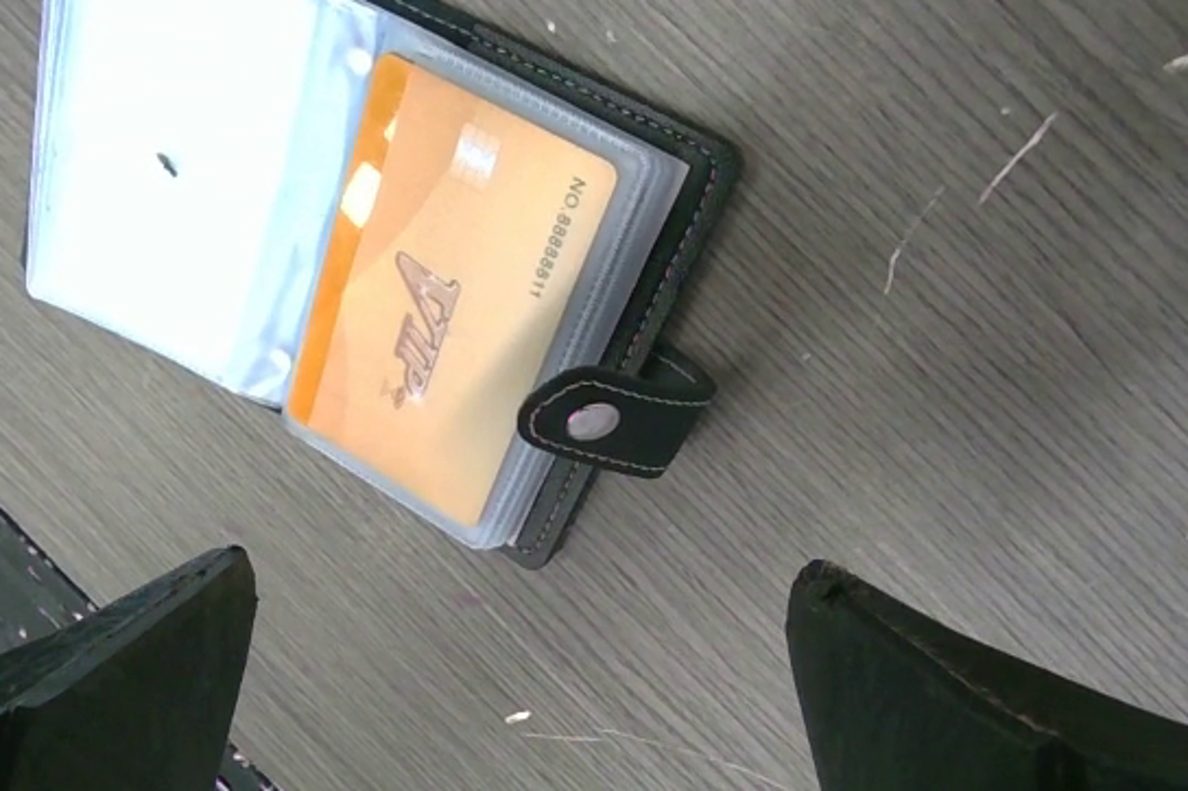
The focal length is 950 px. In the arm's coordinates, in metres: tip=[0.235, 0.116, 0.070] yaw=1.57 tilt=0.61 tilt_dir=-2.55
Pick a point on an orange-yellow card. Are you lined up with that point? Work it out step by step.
Orange-yellow card: pixel (479, 193)
Where the gripper would land, going straight down: (626, 443)
Error right in the picture ≈ -0.027 m
Error up in the picture ≈ 0.052 m
Picture right, in the arm's axes = (cos(yaw), sin(yaw)) = (cos(1.57), sin(1.57)) = (0.001, 1.000)
Picture up, in the arm's axes = (-sin(yaw), cos(yaw)) = (-1.000, 0.001)
Move = error right × picture right + error up × picture up = -0.027 × (0.001, 1.000) + 0.052 × (-1.000, 0.001) = (-0.052, -0.027) m
New position = tip + move = (0.235, 0.116) + (-0.052, -0.027) = (0.183, 0.089) m
Length of the move = √((-0.052)² + (-0.027)²) = 0.059 m
Lined up (within 0.02 m)? 0.059 ≥ 0.02, so no
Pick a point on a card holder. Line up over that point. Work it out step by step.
Card holder: pixel (606, 416)
Where the gripper would land, going straight down: (626, 443)
Error right in the picture ≈ 0.005 m, ignoring height (the point only appears left of the landing spot because of the viewpoint)
Error up in the picture ≈ 0.018 m
Picture right, in the arm's axes = (cos(yaw), sin(yaw)) = (cos(1.57), sin(1.57)) = (0.001, 1.000)
Picture up, in the arm's axes = (-sin(yaw), cos(yaw)) = (-1.000, 0.001)
Move = error right × picture right + error up × picture up = 0.005 × (0.001, 1.000) + 0.018 × (-1.000, 0.001) = (-0.018, 0.005) m
New position = tip + move = (0.235, 0.116) + (-0.018, 0.005) = (0.217, 0.121) m
Length of the move = √((-0.018)² + 0.005²) = 0.019 m
Lined up already (within 0.02 m)? 0.019 < 0.02, so yes
